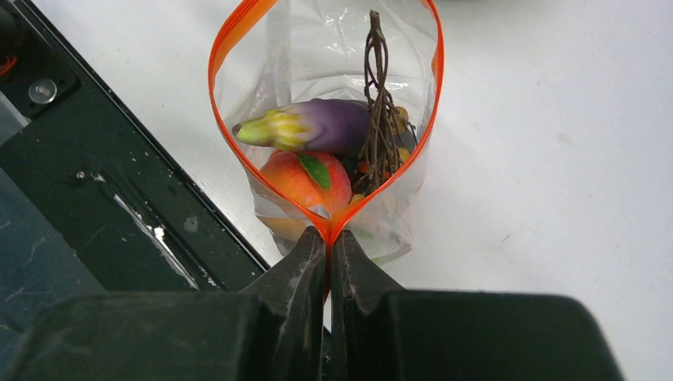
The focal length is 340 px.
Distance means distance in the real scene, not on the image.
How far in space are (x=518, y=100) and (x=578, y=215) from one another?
0.494ft

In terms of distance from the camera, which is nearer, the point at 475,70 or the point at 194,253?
the point at 194,253

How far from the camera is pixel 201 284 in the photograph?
1.195 ft

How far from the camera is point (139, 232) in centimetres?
36.9

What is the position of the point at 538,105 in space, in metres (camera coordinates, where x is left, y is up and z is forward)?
(-0.246, 0.099, 0.407)

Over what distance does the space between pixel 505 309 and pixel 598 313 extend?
0.458m

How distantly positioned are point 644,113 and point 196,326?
552mm

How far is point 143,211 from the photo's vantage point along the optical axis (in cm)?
37.4

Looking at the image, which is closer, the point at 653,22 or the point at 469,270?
the point at 469,270

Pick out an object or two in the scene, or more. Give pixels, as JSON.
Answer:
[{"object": "zip-top bag", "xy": [318, 48]}, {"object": "zipper", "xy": [224, 36]}, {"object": "eggplant", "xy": [329, 125]}]

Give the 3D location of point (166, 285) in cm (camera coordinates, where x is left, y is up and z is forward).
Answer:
(17.8, -10.3, 36.2)

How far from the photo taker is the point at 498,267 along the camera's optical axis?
1.240ft

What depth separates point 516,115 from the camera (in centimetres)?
40.5

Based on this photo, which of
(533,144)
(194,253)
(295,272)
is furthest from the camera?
(533,144)

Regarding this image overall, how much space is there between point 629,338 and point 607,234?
114 mm

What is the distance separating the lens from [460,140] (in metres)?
0.398

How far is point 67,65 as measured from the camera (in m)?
0.393

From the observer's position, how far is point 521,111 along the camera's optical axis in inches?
15.96
